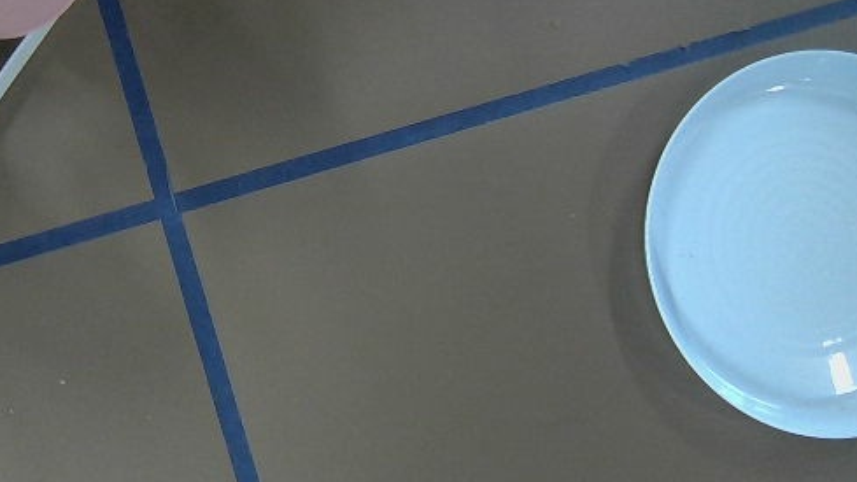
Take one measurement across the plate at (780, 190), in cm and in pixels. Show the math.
Physical span: about 18.1 cm
Edges: (778, 56), (778, 428)
Span in the image = 428 - 56 = 372 px
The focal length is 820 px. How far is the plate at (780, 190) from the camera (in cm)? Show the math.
Distance from the camera = focal length * physical span / span in the image = 820 * 18.1 / 372 = 39.9 cm
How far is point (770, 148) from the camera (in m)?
0.406
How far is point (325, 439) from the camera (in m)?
0.381
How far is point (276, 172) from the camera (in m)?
0.387
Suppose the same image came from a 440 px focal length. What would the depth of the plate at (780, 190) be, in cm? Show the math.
Distance from the camera = focal length * physical span / span in the image = 440 * 18.1 / 372 = 21.4 cm
